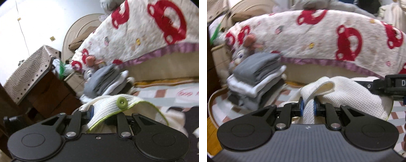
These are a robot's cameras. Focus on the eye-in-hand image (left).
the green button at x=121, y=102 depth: 9.6 cm
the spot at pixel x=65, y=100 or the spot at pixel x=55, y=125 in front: the spot at pixel x=55, y=125
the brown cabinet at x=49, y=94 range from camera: 71.4 cm
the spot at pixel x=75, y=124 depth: 6.8 cm
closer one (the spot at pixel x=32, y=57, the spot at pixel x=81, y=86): the spot at pixel x=32, y=57
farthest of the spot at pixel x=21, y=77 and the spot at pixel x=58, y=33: the spot at pixel x=58, y=33
